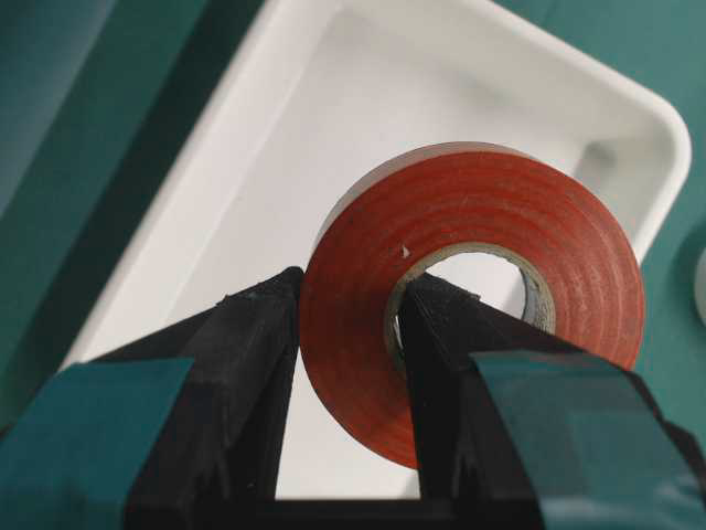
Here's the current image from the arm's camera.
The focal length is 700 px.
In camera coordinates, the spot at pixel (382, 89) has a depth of 39 centimeters.
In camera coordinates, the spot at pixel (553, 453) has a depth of 8 centimeters.
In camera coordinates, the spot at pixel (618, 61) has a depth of 40 centimeters.
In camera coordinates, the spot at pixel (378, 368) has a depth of 15 centimeters.
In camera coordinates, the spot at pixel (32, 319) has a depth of 38 centimeters.
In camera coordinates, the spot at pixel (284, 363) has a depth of 14 centimeters.
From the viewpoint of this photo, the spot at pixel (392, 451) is 15 centimeters away.
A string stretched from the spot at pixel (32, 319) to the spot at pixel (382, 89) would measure 23 centimeters.
